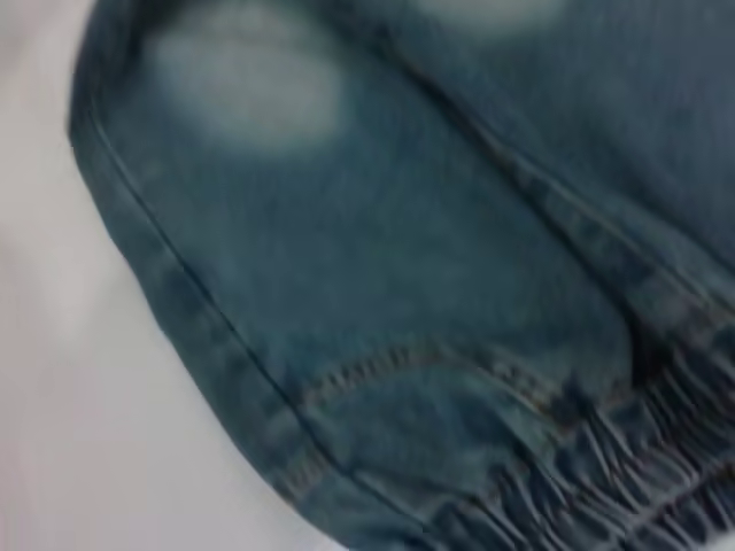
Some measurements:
Question: How far is pixel [273, 412] from me, looking through this camera? (Unit: meters)
Answer: Roughly 0.309 m

Question: What's the as-the-crow-flies distance from pixel [395, 440] to pixel [2, 526]? (Unit: meters)
Answer: Roughly 0.183 m

Question: Would you say pixel [395, 440] sits under 0.4 m away from the camera? True or false?
Answer: True

Question: Work out how far pixel [347, 222] is from the camera's viewpoint. (Unit: meters)
Answer: Roughly 0.347 m

Question: Tell me how far into the scene pixel [347, 230] sits, measured from the camera. (Unit: meters)
Answer: Roughly 0.345 m

Question: How far apart, point to point, are pixel [347, 230] and pixel [273, 412]? (Unit: meters)
Answer: Roughly 0.096 m

Question: Which sits further from the lens, pixel [484, 148] or pixel [245, 513]?
Answer: Pixel [484, 148]

